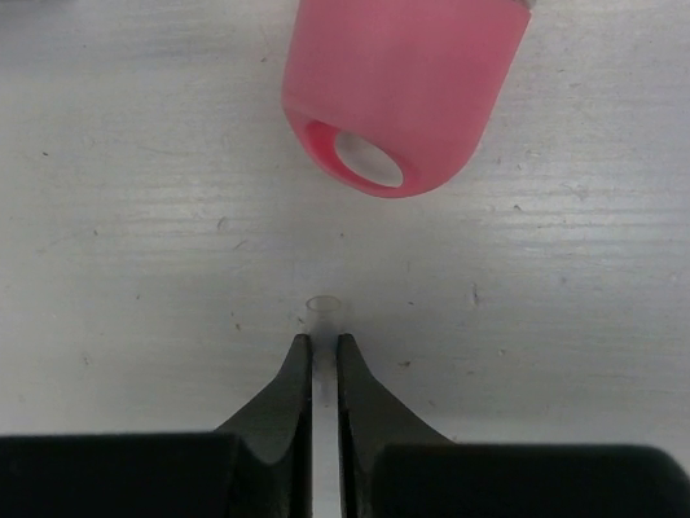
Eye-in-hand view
Q: Compare the depth of the point at (x=139, y=426) and the point at (x=181, y=196); which is closer to the camera?
A: point at (x=181, y=196)
Q: Compare the depth of the point at (x=438, y=78) and the point at (x=612, y=258); which is closer to the camera?
A: point at (x=438, y=78)
Q: Compare the depth of the point at (x=210, y=11) and the point at (x=22, y=242); which is closer to the camera?
A: point at (x=210, y=11)
Q: From where this photo was taken, how far away is the point at (x=579, y=183)? [inches]
A: 5.1
Q: Tell me the distance between the point at (x=579, y=183) and the point at (x=22, y=242). [inches]
A: 6.1
